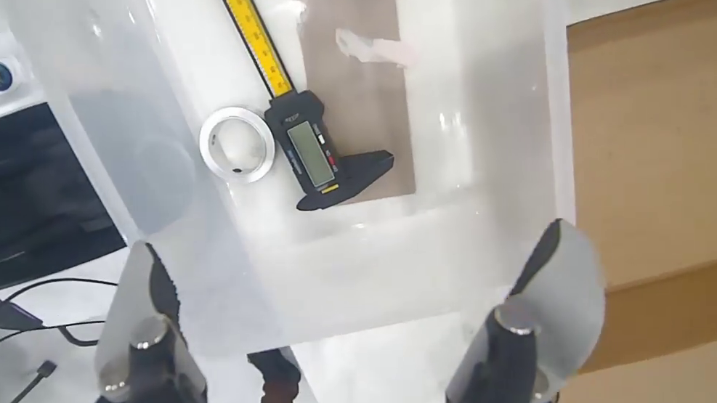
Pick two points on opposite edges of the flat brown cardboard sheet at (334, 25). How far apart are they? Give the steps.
Real size: about 5.7 cm
Endpoints: (300, 32), (396, 14)
Size in the image = sqrt((396 - 300)^2 + (32 - 14)^2) = 98 px
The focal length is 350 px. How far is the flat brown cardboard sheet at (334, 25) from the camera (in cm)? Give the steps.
Depth = focal length * real size / size in the image = 350 * 5.7 / 98 = 20.4 cm
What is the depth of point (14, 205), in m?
0.648
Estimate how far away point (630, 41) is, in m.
0.199
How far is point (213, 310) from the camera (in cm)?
20.1
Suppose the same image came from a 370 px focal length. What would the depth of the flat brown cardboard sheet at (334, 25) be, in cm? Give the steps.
Depth = focal length * real size / size in the image = 370 * 5.7 / 98 = 21.5 cm
